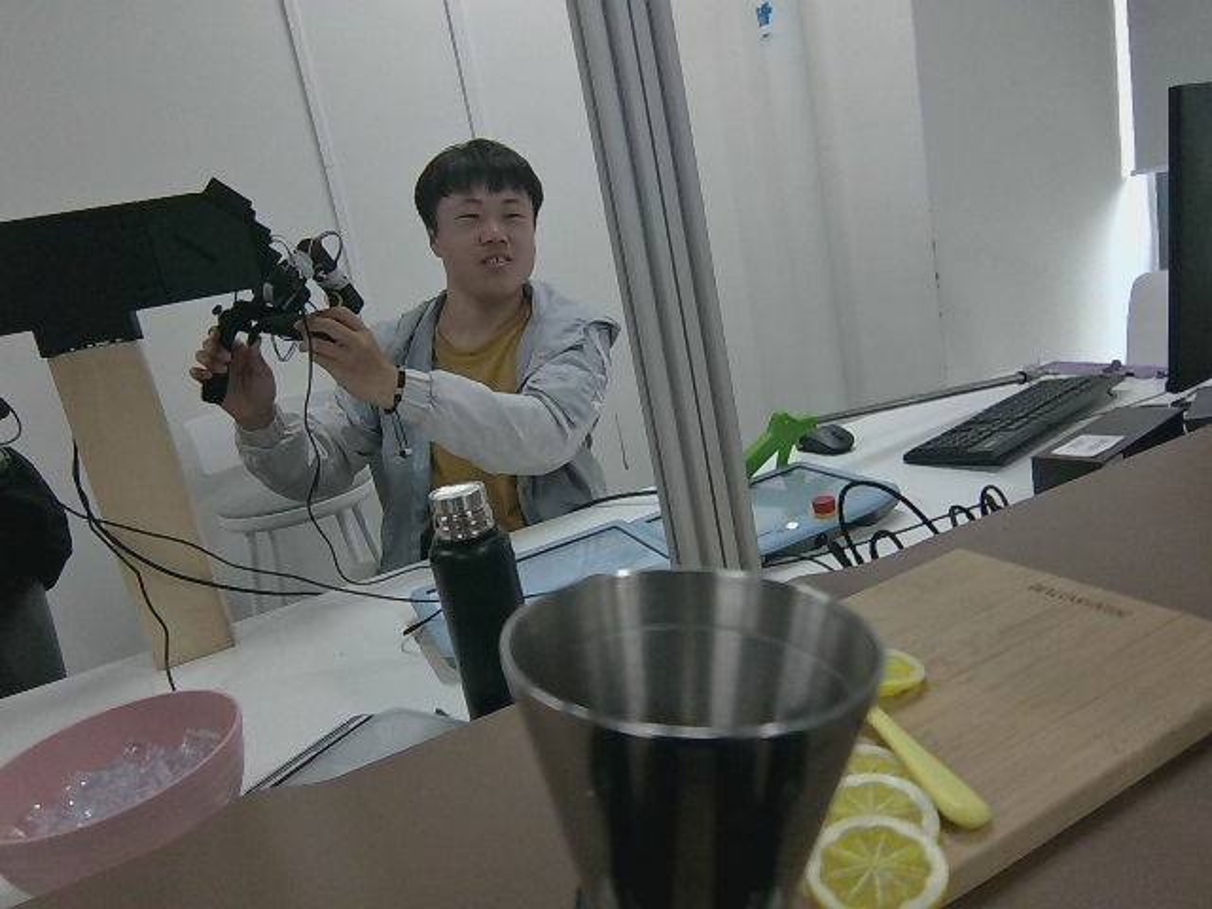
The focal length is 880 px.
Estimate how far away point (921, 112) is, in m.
2.26
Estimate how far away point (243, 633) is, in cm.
114.3
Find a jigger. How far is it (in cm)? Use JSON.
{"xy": [692, 748], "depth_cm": 14.6}
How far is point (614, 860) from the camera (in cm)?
16.1
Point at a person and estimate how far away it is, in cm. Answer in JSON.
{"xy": [476, 406], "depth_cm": 123.8}
